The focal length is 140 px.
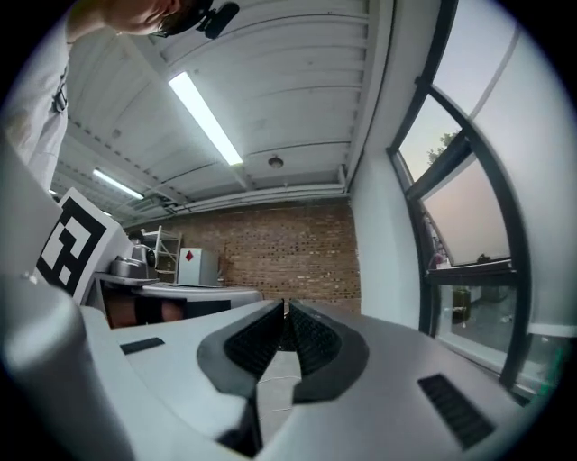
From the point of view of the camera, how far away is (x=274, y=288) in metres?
2.236

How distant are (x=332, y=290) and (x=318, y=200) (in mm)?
1627

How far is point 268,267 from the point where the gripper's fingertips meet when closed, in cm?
234.9

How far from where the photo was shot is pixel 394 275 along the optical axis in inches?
41.50

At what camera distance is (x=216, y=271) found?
8.011ft

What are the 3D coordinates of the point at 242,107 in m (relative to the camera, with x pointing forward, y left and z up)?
(1.171, 0.494, 1.367)

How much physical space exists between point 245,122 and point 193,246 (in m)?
2.751

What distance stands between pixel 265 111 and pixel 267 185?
5.201 ft

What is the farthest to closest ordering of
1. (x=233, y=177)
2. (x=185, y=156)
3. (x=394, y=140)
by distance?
(x=233, y=177) > (x=185, y=156) > (x=394, y=140)

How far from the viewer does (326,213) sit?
2.436 metres

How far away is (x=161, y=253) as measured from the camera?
244.5 cm

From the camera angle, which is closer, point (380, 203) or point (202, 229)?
point (380, 203)

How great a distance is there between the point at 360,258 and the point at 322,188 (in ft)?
4.276

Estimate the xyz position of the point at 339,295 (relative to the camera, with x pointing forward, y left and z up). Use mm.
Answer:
(2014, -847, -1046)

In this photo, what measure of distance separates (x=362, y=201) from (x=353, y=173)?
60.1 centimetres

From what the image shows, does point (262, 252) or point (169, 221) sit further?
point (169, 221)

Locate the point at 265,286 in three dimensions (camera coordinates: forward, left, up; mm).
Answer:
(2271, 370, -970)

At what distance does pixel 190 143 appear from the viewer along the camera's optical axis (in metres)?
1.570

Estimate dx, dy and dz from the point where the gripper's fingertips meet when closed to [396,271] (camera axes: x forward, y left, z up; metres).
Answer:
(0.922, -1.002, -0.316)

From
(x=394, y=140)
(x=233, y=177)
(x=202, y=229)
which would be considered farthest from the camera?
(x=202, y=229)

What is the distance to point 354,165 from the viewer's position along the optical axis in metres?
1.848

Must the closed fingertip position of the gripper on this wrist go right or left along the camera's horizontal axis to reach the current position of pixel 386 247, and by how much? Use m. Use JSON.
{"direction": "right", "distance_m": 1.031}

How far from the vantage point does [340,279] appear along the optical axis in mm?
2083

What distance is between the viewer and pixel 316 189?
2.207 metres

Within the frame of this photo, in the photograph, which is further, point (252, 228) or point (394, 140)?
point (252, 228)

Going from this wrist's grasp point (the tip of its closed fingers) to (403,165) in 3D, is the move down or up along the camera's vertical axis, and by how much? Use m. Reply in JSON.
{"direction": "up", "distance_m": 0.805}

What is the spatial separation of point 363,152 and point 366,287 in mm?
1887
